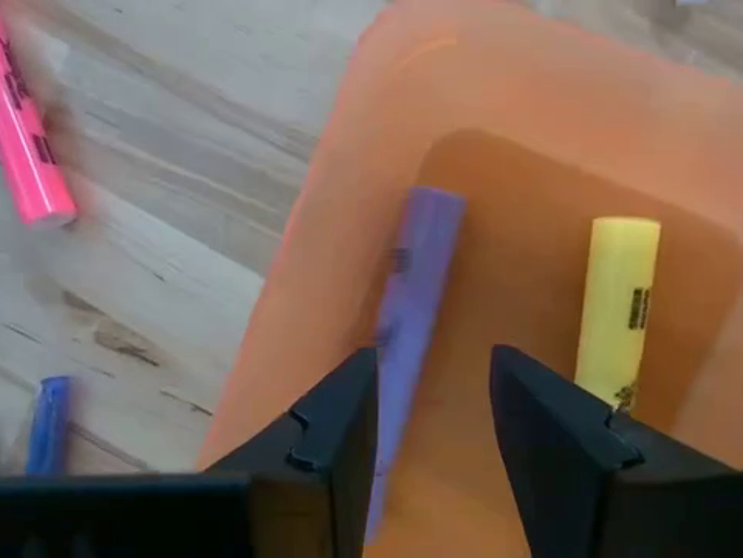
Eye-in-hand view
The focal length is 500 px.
Q1. With the camera turned upside down around its lens axis, which side of the blue-ended marker at x=47, y=444 would the purple marker at x=435, y=208 be on, right or left?
A1. left

Q2. Someone faces the lens and wants the blue-ended marker at x=47, y=444. Starting from the purple marker at x=435, y=208, which way should they reach, their right or left?
A2. right

Q3. To put the yellow marker at x=624, y=234 dead centre, is aiming the camera a bit more to the right the correct fix?
A3. yes

Q4. If x were measured leftward from the right edge, which of the yellow marker at x=624, y=234 and the image centre would have the higher x, the centre or the object?
A4. the centre

